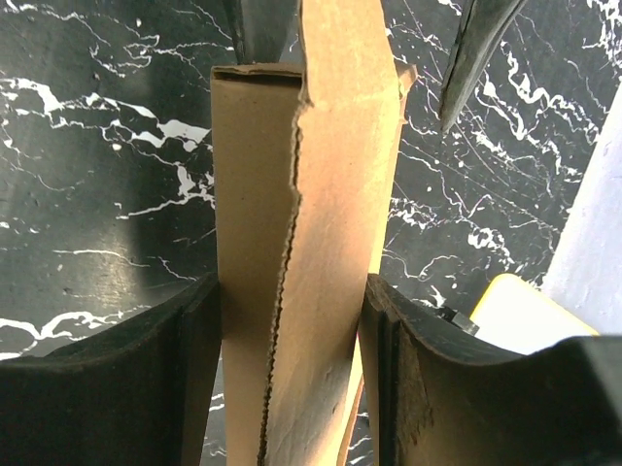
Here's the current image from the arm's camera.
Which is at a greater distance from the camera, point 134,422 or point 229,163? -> The farther one is point 229,163.
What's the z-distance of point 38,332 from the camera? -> About 229 millimeters.
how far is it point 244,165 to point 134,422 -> About 64 millimeters, straight-line.
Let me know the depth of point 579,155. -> 505 millimeters.
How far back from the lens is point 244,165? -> Roughly 102 millimeters from the viewpoint.
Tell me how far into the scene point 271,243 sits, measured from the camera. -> 110 millimeters or so.
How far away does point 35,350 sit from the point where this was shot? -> Somewhere near 230 millimeters.
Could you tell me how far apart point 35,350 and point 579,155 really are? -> roughly 620 millimeters
